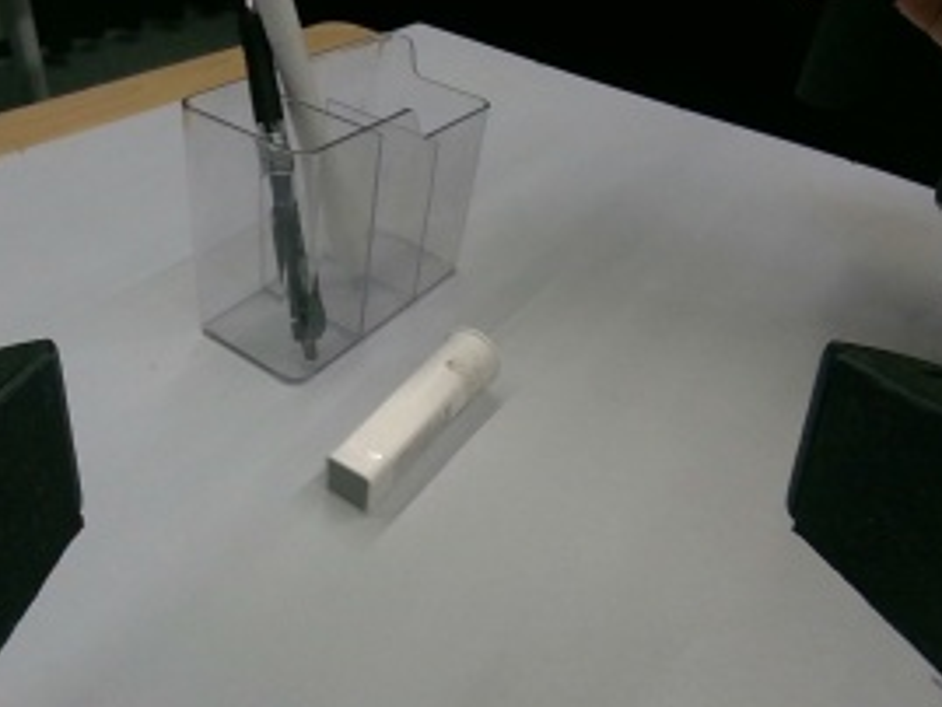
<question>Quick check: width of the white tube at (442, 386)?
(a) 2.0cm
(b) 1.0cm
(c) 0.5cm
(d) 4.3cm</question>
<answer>(a) 2.0cm</answer>
